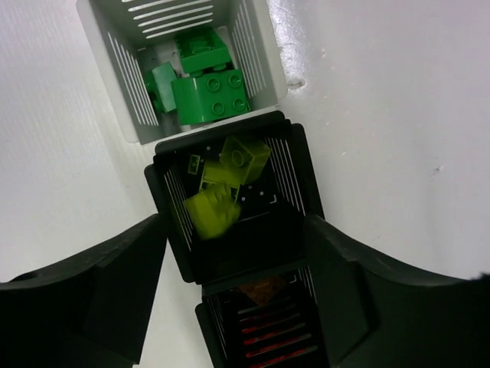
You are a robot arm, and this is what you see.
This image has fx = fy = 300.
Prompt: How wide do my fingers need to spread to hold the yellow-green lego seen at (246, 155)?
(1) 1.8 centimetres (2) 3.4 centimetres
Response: 2

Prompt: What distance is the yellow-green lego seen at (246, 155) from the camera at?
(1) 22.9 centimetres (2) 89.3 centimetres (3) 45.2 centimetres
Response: 1

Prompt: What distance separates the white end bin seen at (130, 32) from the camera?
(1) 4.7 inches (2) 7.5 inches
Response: 2

